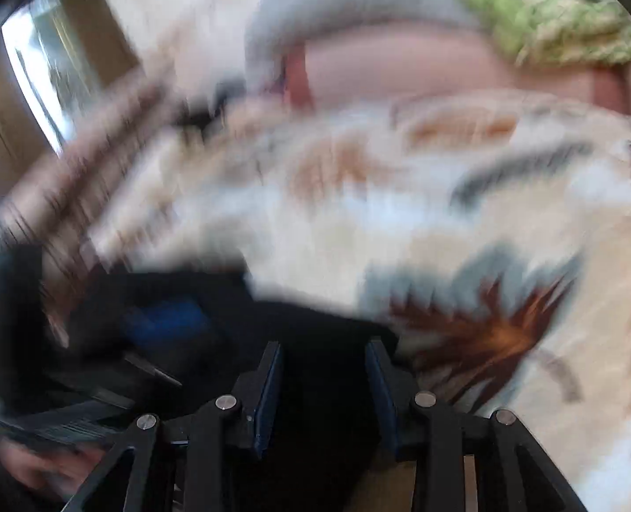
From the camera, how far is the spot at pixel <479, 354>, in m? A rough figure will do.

0.10 meters

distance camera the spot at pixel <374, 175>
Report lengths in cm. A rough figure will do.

26 centimeters

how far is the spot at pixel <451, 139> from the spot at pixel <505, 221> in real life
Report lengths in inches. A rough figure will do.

6 inches

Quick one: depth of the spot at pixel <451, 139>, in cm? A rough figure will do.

27 centimeters

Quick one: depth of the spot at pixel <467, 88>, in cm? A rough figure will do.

36 centimeters

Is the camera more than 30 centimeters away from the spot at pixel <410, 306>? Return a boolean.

false

